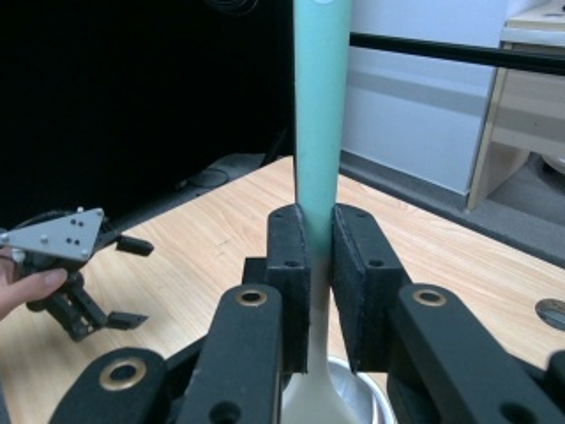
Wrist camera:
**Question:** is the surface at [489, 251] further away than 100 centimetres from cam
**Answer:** no

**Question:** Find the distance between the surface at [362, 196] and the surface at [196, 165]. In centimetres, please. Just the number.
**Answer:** 115.9

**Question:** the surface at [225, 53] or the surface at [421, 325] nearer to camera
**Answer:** surface at [421, 325]

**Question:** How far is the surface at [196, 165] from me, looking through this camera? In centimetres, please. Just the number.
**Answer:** 169.7

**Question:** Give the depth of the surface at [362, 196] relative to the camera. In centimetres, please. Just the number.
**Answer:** 67.7

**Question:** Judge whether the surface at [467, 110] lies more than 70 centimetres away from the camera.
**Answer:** yes

